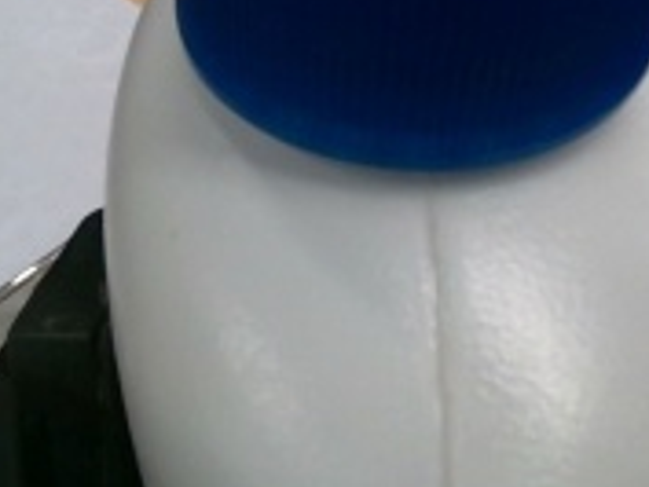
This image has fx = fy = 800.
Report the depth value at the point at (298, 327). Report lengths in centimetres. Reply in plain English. Looking through the camera, the point at (298, 327) is about 6.4 cm away.
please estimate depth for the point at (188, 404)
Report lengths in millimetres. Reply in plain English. The point at (188, 404) has a depth from the camera of 65 mm.
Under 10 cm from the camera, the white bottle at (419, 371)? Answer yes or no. Yes.
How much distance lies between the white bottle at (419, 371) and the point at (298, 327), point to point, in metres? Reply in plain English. The direct distance between the white bottle at (419, 371) and the point at (298, 327) works out to 0.010 m.
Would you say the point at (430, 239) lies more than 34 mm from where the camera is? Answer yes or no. Yes.
